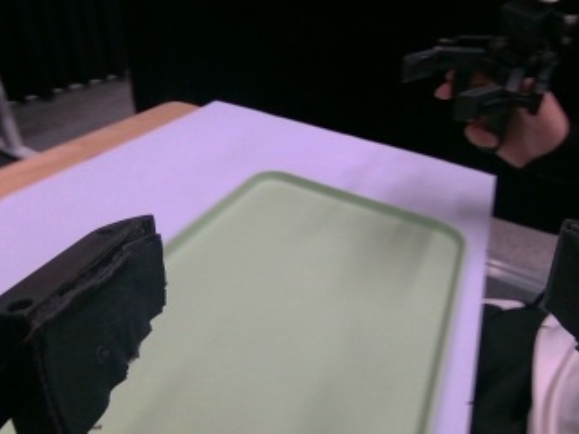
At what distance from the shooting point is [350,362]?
11.81 inches

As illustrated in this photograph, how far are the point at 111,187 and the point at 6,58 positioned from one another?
6.873 ft

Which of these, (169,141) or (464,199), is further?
(169,141)

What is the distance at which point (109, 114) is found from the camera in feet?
7.08

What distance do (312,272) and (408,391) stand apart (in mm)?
140

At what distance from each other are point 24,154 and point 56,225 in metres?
1.59

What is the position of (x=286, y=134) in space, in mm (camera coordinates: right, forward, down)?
(-3, 642, -134)

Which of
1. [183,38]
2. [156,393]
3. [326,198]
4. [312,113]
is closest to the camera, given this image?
[156,393]

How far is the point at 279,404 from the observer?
10.64 inches

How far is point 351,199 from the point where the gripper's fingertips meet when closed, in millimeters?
371

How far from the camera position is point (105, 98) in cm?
233.8

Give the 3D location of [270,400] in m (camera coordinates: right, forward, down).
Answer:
(-0.013, 0.272, 0.127)

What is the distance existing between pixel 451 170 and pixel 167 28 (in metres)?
1.07

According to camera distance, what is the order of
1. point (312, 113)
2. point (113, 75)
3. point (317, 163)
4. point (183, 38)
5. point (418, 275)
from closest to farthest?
1. point (418, 275)
2. point (317, 163)
3. point (312, 113)
4. point (183, 38)
5. point (113, 75)

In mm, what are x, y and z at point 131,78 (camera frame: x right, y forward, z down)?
(-579, 1483, -510)

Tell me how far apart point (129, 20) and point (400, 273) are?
1.38 m

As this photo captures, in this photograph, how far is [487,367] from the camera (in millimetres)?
324

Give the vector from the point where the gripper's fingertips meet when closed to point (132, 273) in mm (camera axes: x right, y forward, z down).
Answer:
(-48, -34, 4)

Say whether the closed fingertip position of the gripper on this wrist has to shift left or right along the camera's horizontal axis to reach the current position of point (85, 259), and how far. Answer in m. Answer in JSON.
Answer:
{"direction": "left", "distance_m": 0.053}

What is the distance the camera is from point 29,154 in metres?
1.72

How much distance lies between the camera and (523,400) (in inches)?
11.81

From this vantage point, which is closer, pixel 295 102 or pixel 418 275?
pixel 418 275

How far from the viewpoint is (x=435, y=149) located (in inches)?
39.04

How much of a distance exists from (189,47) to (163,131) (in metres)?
0.76

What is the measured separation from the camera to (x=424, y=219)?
0.45 m

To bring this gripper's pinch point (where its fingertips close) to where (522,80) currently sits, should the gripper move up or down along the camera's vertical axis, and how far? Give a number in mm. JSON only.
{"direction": "up", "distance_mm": 127}

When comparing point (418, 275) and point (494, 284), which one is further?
point (494, 284)
